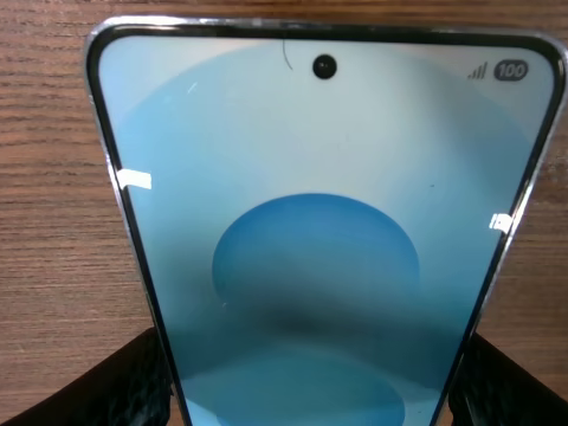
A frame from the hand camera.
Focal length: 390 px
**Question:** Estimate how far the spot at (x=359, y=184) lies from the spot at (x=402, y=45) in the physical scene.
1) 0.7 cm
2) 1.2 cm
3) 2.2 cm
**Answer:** 3)

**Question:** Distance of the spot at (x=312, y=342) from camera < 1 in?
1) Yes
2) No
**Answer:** 2)

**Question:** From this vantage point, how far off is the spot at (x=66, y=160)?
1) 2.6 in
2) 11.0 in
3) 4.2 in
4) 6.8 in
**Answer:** 3)

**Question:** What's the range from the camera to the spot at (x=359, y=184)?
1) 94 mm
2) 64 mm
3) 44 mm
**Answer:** 2)

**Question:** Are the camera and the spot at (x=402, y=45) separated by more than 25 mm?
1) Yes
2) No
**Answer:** 1)

